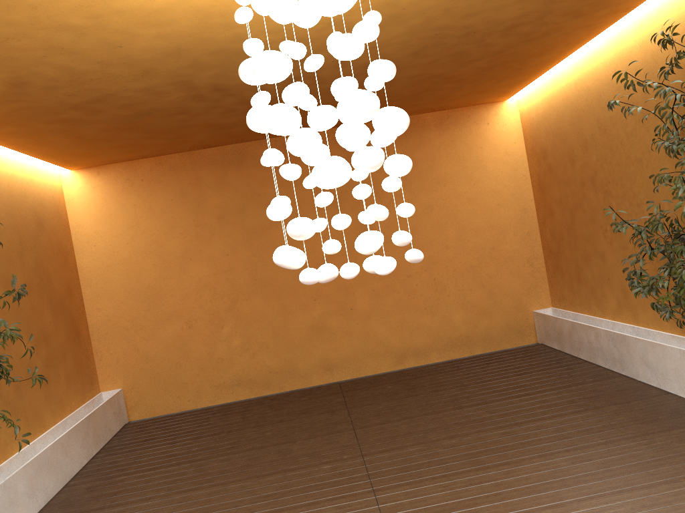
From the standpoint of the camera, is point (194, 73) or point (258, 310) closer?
point (194, 73)

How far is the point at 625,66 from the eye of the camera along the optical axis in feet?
16.3

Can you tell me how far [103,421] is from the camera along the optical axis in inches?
242

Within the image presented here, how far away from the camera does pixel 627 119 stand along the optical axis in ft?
16.6

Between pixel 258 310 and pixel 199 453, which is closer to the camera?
pixel 199 453

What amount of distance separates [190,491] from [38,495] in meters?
1.24

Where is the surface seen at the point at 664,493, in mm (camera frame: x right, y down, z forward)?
(1726, 1271, 3179)

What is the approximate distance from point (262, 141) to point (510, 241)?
10.6ft

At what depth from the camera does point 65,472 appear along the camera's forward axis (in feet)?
16.7

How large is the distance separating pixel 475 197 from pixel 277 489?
440 cm

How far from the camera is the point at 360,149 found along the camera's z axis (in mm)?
2067

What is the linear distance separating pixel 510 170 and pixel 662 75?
110 inches

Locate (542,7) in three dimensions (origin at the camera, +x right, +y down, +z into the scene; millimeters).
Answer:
(1385, -1727, 4101)

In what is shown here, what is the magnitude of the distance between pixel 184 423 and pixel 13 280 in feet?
8.69

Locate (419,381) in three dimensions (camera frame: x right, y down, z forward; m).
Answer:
(0.83, 1.35, 6.39)

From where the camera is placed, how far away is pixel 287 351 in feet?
23.2

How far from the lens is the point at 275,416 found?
6.01m

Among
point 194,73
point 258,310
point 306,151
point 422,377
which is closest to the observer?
point 306,151

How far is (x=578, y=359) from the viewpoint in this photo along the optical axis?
616 cm

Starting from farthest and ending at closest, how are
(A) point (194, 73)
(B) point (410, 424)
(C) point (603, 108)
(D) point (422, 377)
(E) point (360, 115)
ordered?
(D) point (422, 377), (C) point (603, 108), (B) point (410, 424), (A) point (194, 73), (E) point (360, 115)

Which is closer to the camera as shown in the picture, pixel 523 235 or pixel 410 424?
pixel 410 424

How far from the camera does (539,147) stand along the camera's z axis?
6.87 metres

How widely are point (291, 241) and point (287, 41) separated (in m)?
4.59
